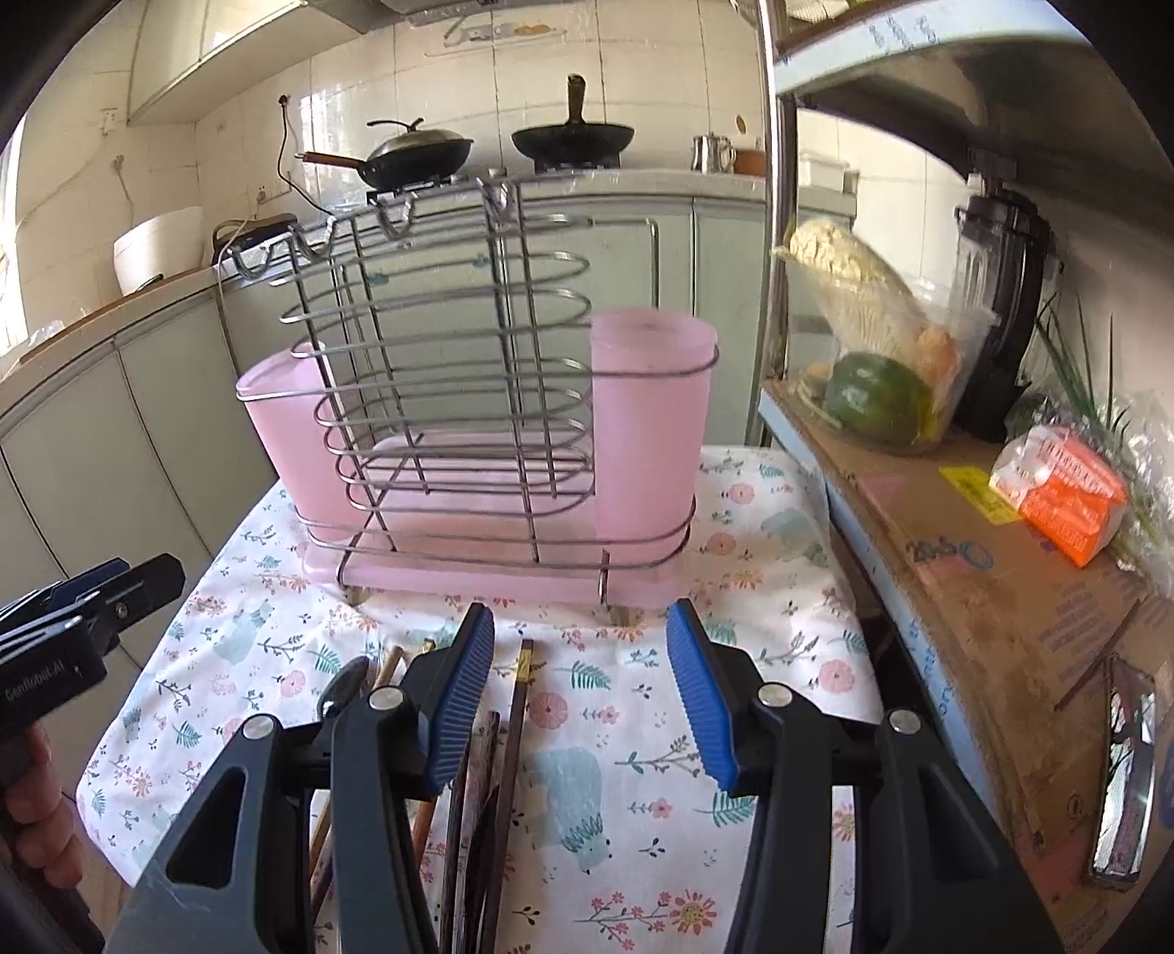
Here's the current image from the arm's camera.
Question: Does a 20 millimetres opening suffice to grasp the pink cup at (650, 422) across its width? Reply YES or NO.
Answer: NO

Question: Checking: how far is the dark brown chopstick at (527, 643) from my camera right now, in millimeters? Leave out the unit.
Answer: 251

